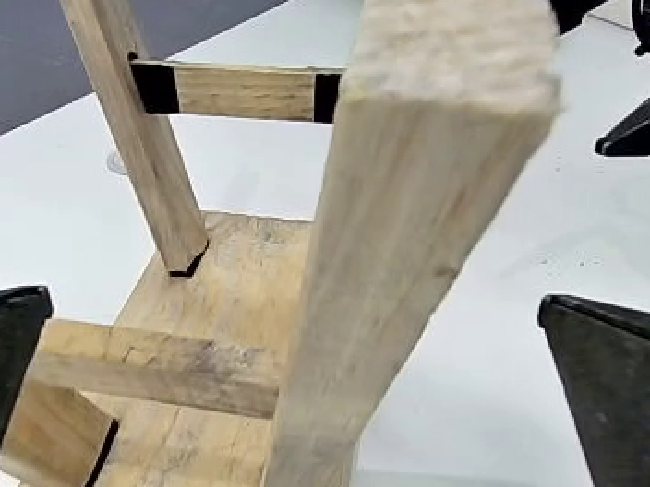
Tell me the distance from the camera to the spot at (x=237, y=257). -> 324 millimetres.
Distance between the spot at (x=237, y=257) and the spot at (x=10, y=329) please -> I get 237 millimetres.
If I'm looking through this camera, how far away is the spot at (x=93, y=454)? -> Estimated at 220 millimetres.
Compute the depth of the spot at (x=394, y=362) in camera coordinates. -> Close to 83 millimetres.
